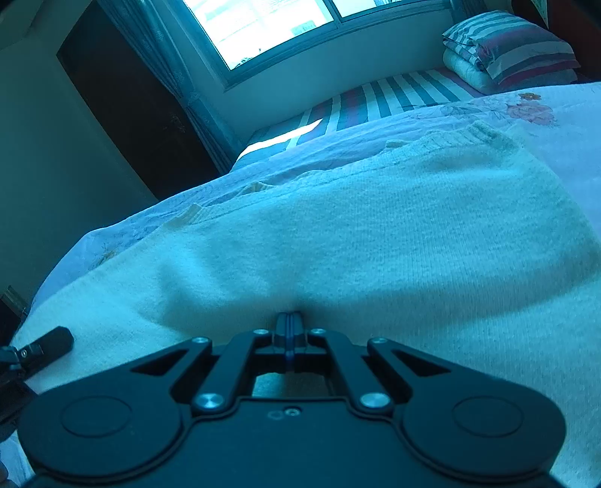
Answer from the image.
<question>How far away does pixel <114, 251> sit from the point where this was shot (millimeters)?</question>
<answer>479</answer>
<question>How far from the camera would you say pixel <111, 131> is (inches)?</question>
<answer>75.0</answer>
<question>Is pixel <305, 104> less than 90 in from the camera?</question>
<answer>yes</answer>
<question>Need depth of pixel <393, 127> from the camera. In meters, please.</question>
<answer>0.275</answer>
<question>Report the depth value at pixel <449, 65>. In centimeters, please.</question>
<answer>106.0</answer>
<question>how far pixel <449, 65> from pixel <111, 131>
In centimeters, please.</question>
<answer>259.1</answer>
